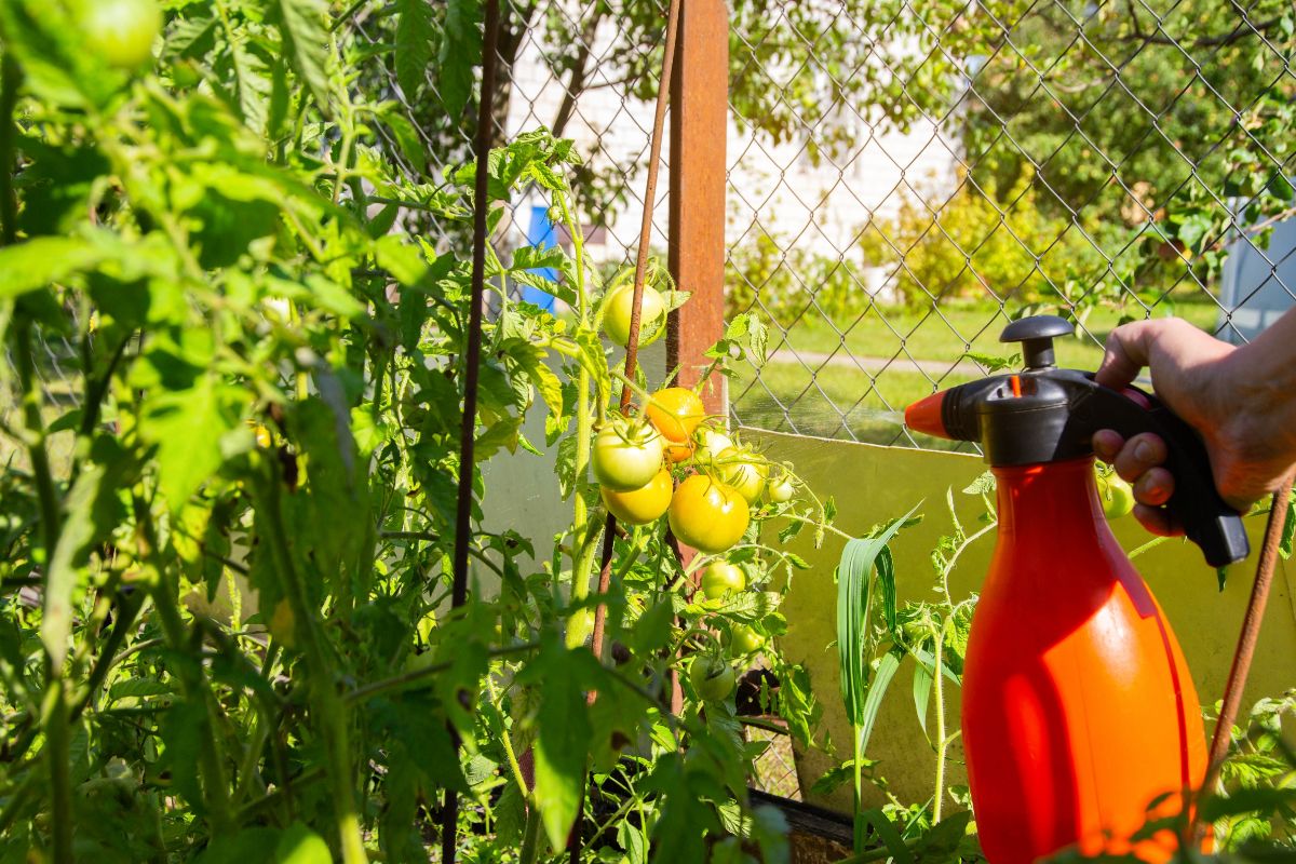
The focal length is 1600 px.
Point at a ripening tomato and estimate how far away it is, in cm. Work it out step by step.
Location: (707, 514)
Edge pixels: (674, 495), (741, 534)
Size in the image = sqrt((741 - 674)**2 + (534 - 495)**2) = 78 px
Physical size ~ 5.5 cm
Distance = focal length * physical size / size in the image = 1600 * 5.5 / 78 = 112.8 cm
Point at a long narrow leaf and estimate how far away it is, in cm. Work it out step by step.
Location: (861, 610)
Edge pixels: (850, 721), (889, 522)
Size in the image = sqrt((889 - 850)**2 + (721 - 522)**2) = 203 px
Physical size ~ 13.9 cm
Distance = focal length * physical size / size in the image = 1600 * 13.9 / 203 = 109.6 cm
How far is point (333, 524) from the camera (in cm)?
72.4
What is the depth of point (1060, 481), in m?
1.009
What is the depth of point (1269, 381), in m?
0.965
